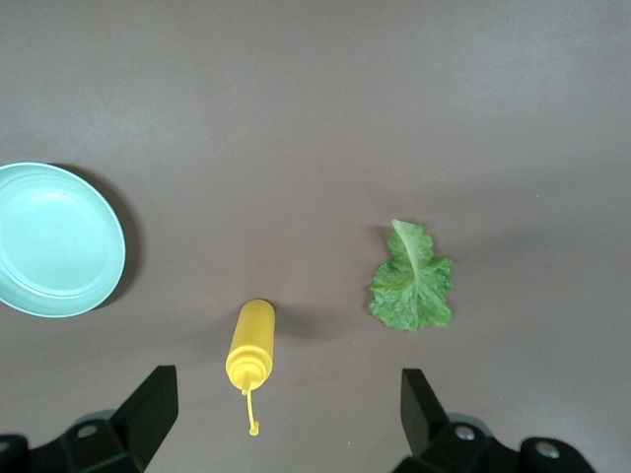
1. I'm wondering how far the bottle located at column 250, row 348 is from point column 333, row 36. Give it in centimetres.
Around 36.2 cm, point to point.
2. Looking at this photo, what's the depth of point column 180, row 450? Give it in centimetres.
Close to 57.9 cm.
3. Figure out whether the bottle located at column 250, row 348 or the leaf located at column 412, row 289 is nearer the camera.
The bottle, by the look of it.
